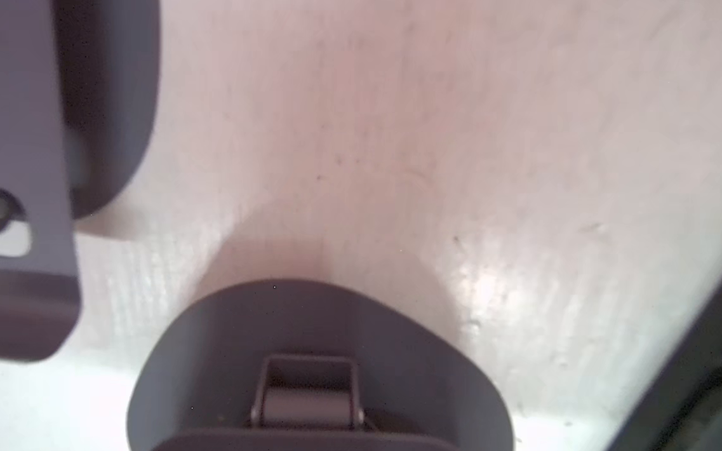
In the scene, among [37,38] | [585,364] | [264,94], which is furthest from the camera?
[585,364]

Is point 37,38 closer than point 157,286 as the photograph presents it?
Yes

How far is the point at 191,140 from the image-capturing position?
0.304 feet

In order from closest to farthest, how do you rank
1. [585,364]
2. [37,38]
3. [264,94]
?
[37,38], [264,94], [585,364]

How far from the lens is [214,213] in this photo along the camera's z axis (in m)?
0.098

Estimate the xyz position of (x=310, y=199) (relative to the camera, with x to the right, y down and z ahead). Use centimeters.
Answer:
(-1.2, -0.5, 9.7)

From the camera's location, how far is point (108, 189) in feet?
0.309

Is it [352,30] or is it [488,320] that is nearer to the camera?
[352,30]

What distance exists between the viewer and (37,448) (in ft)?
0.399

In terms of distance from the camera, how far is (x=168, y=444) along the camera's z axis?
6.3 centimetres

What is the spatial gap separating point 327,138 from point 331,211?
16 millimetres

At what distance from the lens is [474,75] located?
90mm

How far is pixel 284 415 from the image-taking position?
74mm

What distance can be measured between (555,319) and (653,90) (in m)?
0.049

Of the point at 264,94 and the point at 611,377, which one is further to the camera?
the point at 611,377

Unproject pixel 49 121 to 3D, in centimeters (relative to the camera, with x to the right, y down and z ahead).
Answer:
(-5.8, -1.8, 7.4)

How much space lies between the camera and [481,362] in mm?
111

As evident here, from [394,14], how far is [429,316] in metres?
0.063

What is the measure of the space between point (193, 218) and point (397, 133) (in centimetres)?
5.0

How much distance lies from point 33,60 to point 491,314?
107 mm

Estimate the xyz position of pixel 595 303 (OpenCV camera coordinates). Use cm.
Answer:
(5.4, 1.7, 10.6)

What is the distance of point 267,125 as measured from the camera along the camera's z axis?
0.301 ft

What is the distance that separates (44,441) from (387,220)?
12.5 cm
